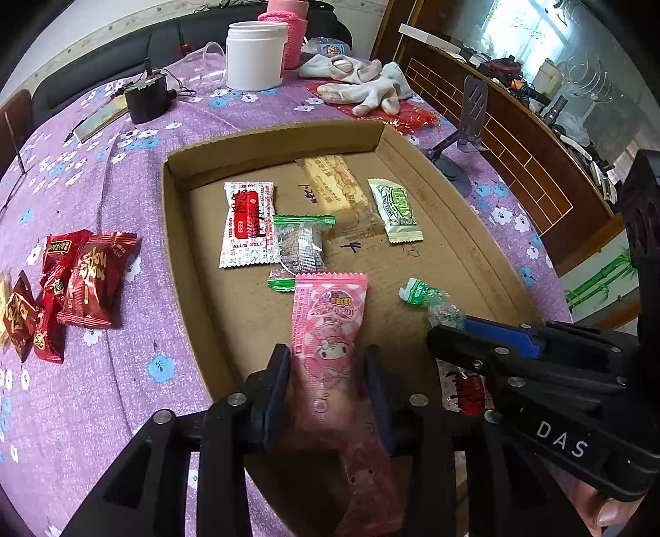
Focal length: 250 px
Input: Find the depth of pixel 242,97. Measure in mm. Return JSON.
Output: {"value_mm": 248}
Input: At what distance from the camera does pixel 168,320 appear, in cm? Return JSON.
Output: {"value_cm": 13.1}
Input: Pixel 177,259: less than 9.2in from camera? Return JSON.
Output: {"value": true}
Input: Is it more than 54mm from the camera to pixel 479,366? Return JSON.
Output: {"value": true}
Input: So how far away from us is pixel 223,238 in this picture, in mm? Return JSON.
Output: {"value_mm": 161}
